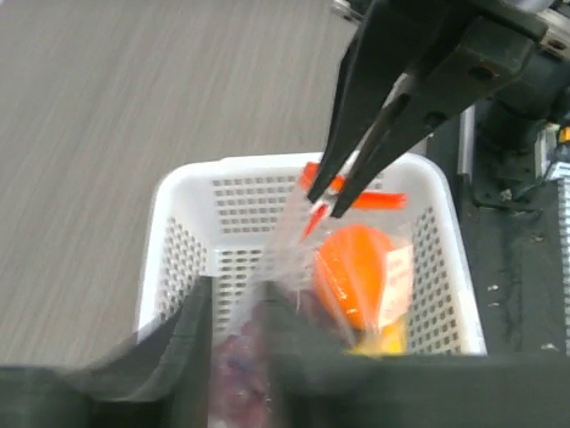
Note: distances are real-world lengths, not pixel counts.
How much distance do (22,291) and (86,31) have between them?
1.415ft

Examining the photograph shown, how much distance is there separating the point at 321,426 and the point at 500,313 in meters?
0.482

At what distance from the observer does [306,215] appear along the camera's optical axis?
24.8 centimetres

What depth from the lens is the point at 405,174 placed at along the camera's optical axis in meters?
0.448

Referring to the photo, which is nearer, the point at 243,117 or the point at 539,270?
the point at 539,270

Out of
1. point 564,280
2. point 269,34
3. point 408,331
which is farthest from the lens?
point 269,34

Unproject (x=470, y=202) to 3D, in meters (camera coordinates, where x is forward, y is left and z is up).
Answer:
(0.537, -0.202, 0.012)

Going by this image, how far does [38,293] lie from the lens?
51.1cm

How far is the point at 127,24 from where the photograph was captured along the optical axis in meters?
0.729

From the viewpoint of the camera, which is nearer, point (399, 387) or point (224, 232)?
point (399, 387)

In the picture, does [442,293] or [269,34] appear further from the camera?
[269,34]

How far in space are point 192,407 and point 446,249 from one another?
0.364m

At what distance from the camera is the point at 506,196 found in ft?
1.745

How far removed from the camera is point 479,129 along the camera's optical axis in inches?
22.43

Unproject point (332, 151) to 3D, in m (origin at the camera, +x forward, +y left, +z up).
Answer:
(0.218, -0.021, 0.028)

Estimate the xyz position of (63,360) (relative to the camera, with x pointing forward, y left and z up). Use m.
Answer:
(0.472, 0.229, -0.152)

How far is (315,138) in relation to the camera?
0.598m

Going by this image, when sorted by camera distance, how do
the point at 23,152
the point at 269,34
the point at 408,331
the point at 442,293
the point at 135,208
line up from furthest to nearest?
the point at 269,34, the point at 23,152, the point at 135,208, the point at 408,331, the point at 442,293

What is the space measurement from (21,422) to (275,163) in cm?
42.4

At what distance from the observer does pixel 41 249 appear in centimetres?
53.9

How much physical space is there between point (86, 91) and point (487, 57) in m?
0.626

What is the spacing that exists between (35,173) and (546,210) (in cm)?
60.7

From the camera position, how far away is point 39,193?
58.0 cm
